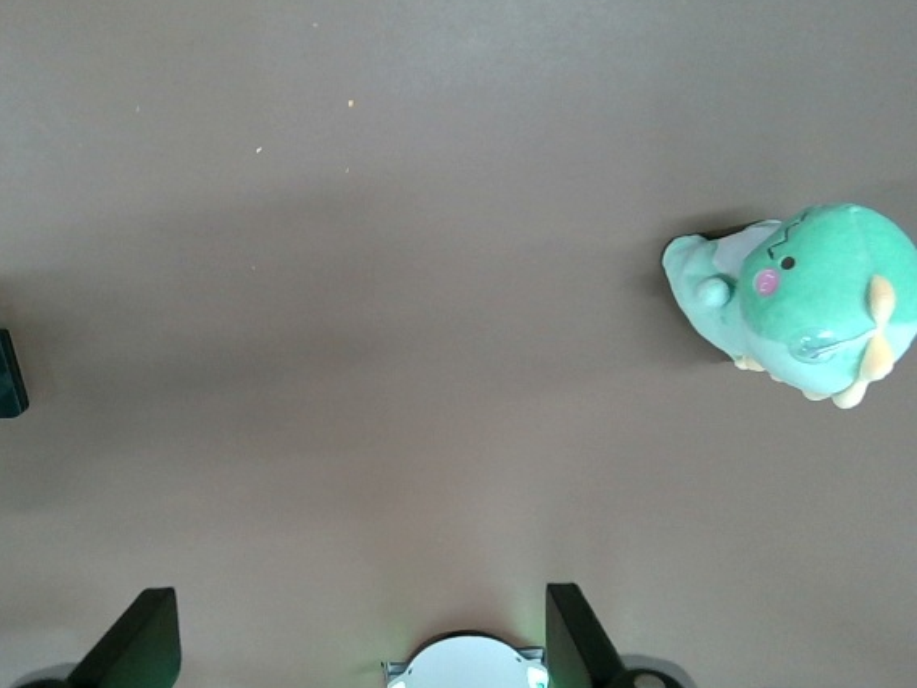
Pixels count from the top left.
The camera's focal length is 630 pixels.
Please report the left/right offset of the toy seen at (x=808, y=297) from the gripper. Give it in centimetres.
26.2 cm to the right

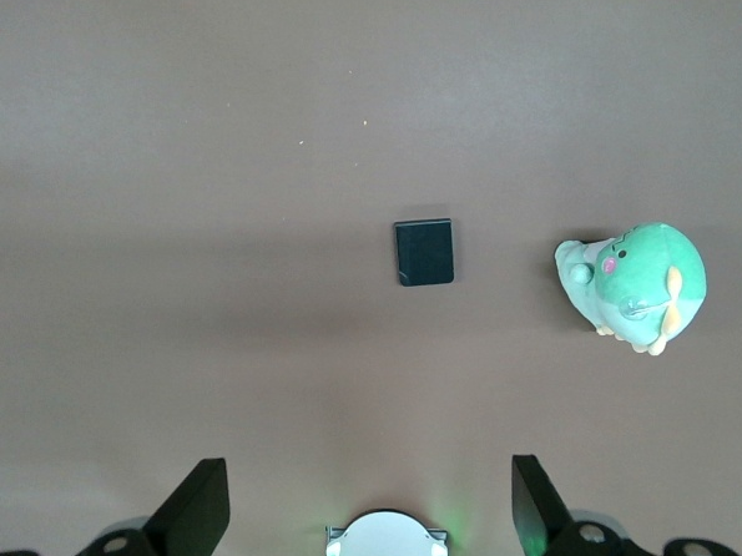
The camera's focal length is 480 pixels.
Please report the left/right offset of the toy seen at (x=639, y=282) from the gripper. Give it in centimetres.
24.2 cm to the right

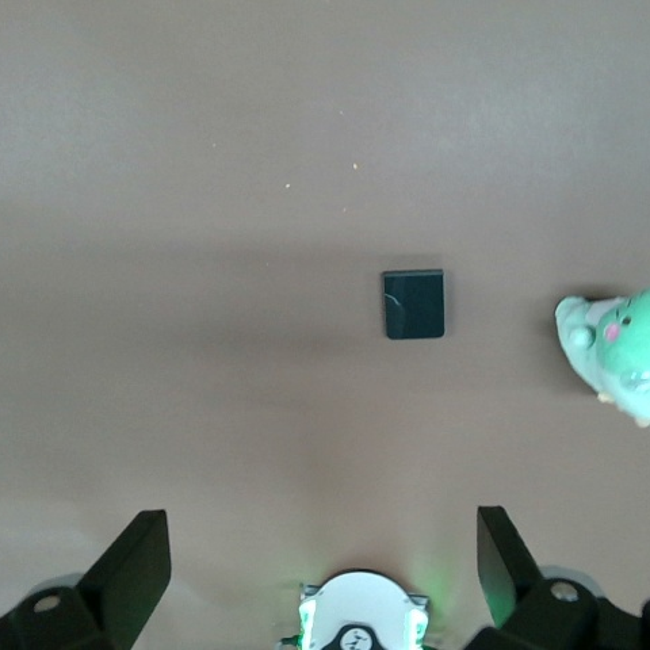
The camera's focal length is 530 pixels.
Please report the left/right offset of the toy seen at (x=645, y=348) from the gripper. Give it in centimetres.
26.8 cm to the right

